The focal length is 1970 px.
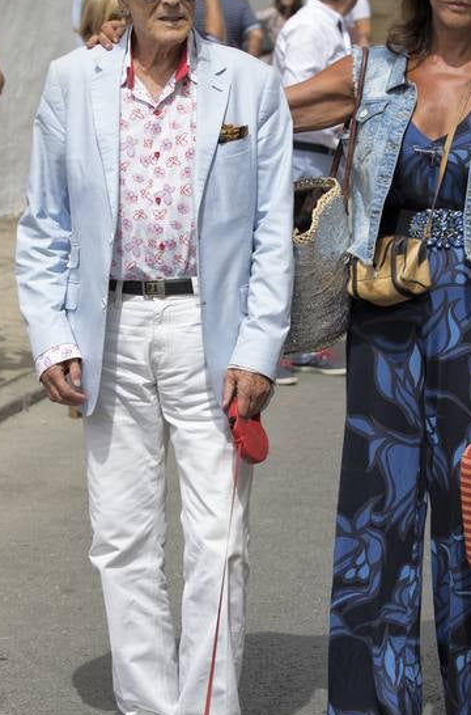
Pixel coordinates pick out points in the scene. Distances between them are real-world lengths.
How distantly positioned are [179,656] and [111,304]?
0.94 meters

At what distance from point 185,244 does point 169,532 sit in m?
3.15

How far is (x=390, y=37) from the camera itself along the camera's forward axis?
17.4ft

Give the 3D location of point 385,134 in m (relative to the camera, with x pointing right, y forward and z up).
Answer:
(0.39, 5.19, 0.59)

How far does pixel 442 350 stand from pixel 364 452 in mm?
361

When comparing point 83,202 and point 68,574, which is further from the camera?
point 68,574

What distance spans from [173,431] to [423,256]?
0.80m

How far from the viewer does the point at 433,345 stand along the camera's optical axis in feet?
17.4

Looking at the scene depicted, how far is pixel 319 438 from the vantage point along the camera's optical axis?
31.4ft

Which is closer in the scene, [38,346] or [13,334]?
[38,346]

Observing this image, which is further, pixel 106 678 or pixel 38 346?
pixel 106 678

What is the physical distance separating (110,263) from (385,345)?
2.86 ft

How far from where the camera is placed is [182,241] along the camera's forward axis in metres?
4.89

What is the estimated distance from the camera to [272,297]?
4.91m

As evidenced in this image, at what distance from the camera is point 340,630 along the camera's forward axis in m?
5.45

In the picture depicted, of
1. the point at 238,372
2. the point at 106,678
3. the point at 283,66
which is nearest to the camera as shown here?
the point at 238,372

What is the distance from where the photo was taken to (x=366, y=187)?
5245 mm

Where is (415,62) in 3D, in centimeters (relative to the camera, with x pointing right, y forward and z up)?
(48, 527, 79)

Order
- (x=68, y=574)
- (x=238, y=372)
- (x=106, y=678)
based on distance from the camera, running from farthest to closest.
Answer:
1. (x=68, y=574)
2. (x=106, y=678)
3. (x=238, y=372)

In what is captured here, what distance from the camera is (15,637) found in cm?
643

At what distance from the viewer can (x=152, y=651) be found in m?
5.13

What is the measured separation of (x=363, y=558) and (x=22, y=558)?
2.29 metres

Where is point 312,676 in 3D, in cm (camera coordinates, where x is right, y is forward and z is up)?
(24, 611, -99)
